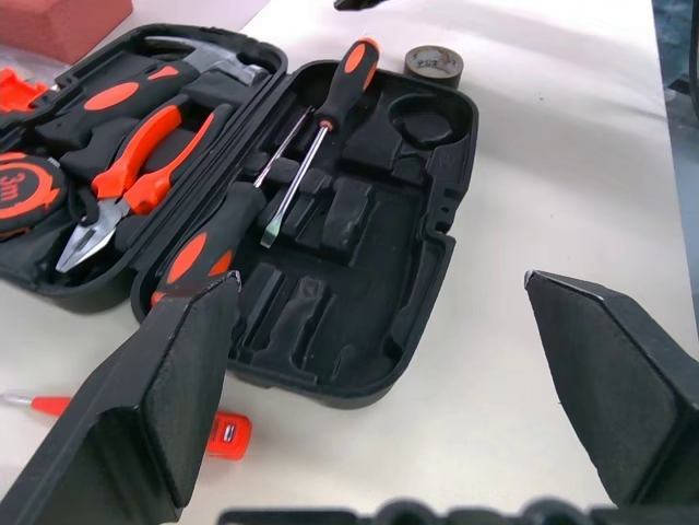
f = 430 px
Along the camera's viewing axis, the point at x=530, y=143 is 336 mm out.
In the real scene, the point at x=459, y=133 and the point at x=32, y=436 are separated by 309 mm, point to point.
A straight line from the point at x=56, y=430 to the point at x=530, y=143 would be 354 mm long.
